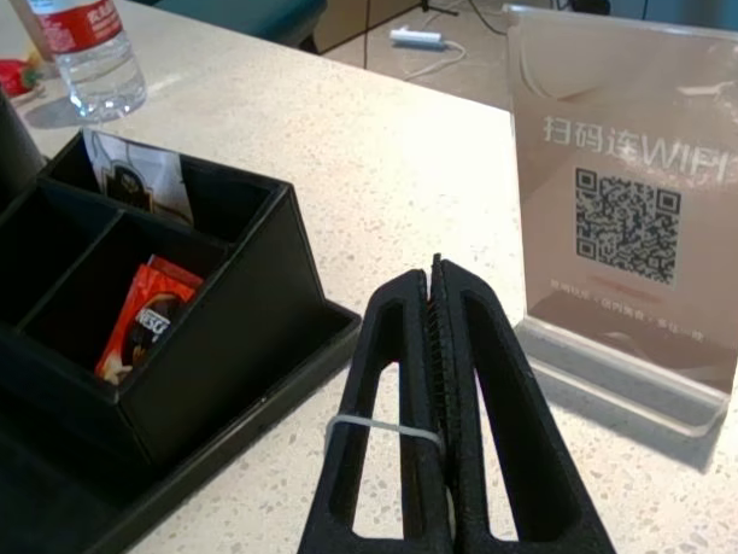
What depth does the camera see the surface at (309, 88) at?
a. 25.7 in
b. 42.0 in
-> a. 25.7 in
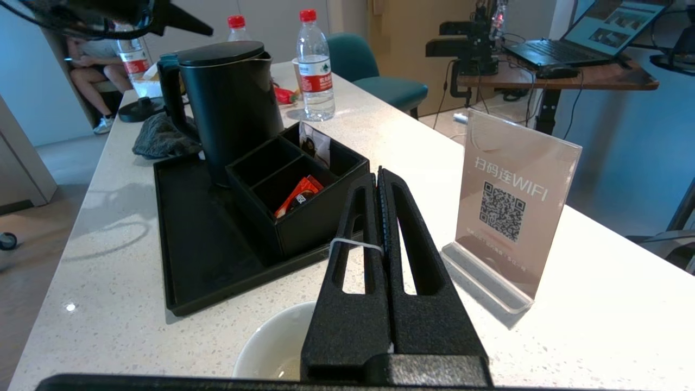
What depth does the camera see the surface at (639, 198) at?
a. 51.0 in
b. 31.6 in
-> a. 51.0 in
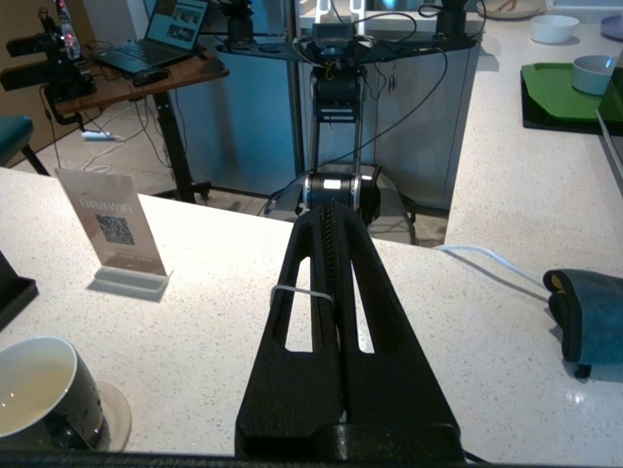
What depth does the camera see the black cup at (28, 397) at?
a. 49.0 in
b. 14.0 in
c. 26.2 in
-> b. 14.0 in
